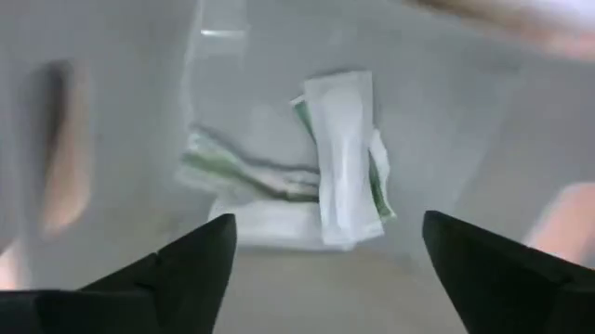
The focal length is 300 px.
State the distance between the gripper fingertips and the plain white packet at (337, 93). [cm] Answer: roughly 6.7 cm
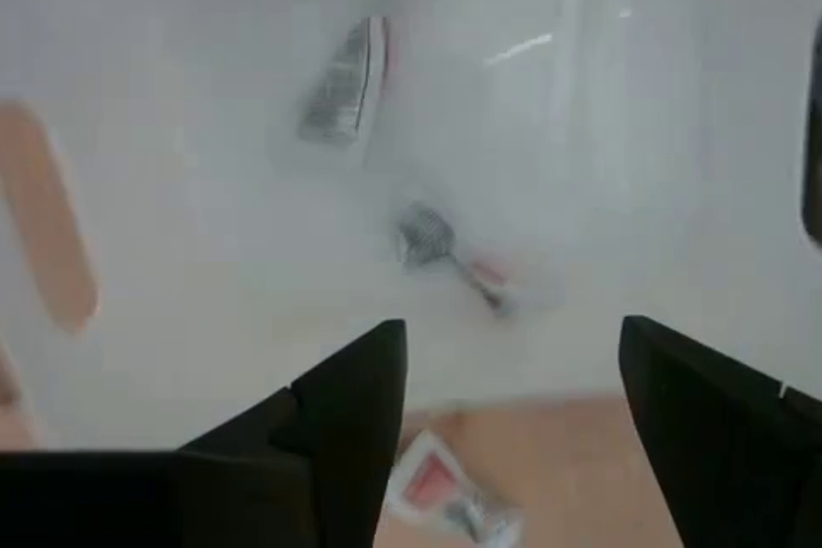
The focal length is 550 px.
State the distance between the gripper fingertips and the small packet at (434, 497). [cm] Answer: roughly 15.0 cm
